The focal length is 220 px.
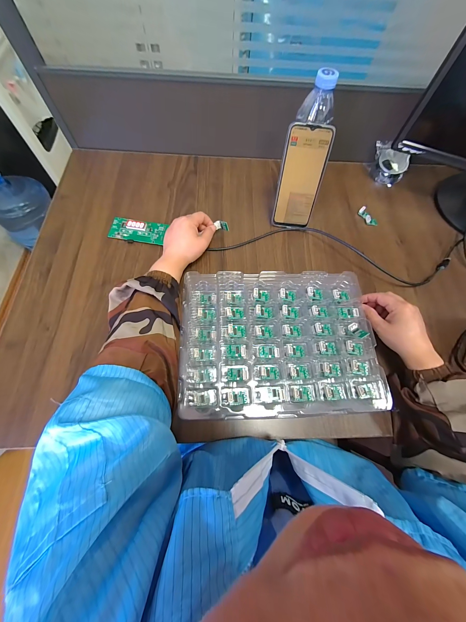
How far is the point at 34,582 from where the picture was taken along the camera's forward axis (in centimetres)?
13.6

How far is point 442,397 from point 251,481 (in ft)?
0.922

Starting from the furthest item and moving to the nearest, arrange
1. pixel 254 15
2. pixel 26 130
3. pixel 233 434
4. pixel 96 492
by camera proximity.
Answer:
1. pixel 254 15
2. pixel 26 130
3. pixel 233 434
4. pixel 96 492

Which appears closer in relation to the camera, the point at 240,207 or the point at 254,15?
the point at 240,207

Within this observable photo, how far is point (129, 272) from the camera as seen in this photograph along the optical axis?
1.313 feet

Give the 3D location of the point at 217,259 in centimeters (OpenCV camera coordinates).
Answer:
(-2.9, -9.7, 42.6)

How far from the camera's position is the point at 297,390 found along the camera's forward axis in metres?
0.305

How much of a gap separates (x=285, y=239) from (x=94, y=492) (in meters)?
0.454

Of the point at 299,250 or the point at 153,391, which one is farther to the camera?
the point at 299,250

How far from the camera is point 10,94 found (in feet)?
2.669

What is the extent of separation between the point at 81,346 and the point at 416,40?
231.0 centimetres

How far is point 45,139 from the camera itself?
0.952 metres

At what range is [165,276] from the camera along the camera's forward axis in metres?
0.345

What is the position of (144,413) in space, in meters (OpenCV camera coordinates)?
(-0.096, 0.111, 0.245)

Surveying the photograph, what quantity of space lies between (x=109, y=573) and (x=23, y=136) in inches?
51.93

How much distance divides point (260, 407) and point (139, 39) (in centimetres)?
157.4

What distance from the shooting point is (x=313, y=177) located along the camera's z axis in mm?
405

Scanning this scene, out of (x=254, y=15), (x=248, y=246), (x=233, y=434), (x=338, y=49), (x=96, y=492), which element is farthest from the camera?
(x=338, y=49)

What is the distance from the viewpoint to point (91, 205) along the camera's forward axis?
1.488 feet

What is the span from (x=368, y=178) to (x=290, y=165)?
26.9 centimetres

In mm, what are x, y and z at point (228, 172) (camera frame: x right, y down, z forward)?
(-11, -321, 519)

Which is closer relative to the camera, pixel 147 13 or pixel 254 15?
pixel 147 13

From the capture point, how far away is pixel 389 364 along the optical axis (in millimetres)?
362
